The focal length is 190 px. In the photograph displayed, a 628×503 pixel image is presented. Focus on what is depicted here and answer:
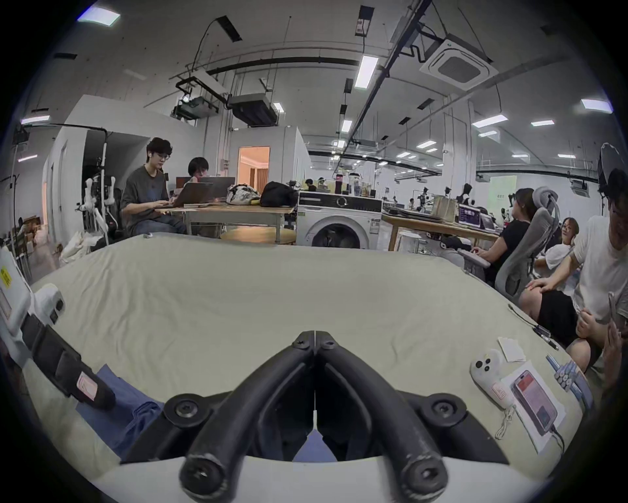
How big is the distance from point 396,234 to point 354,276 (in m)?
0.831

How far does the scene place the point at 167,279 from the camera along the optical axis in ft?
1.507

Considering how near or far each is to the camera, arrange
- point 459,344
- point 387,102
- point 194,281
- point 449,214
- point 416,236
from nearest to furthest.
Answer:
1. point 459,344
2. point 194,281
3. point 449,214
4. point 416,236
5. point 387,102

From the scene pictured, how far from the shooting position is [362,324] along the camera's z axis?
1.247 ft

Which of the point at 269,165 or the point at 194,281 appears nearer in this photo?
the point at 194,281

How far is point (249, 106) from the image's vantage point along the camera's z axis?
3.847 m

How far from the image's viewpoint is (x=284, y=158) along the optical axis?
5.559 metres

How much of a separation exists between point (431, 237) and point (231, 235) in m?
4.742

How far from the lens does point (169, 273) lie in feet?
1.645

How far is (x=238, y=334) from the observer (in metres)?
0.317

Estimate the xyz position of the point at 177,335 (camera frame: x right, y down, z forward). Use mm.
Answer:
(-266, 162, 274)

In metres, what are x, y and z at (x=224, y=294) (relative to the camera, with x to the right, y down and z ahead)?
(-0.232, 0.112, 0.443)

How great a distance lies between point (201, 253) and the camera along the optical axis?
0.711m

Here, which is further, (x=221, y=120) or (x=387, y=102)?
(x=387, y=102)

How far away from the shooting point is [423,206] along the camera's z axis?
5.388m

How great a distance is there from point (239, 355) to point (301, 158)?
742.4 cm

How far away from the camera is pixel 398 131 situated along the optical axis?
684.2 cm

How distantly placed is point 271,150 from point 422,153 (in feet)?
20.368

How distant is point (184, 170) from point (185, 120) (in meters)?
1.858

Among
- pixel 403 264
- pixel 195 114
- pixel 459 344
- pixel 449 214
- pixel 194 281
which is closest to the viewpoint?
pixel 459 344

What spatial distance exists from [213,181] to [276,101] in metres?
7.064

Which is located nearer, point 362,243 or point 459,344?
point 459,344

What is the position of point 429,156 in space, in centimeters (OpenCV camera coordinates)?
(495.9, -408.5, 629.7)
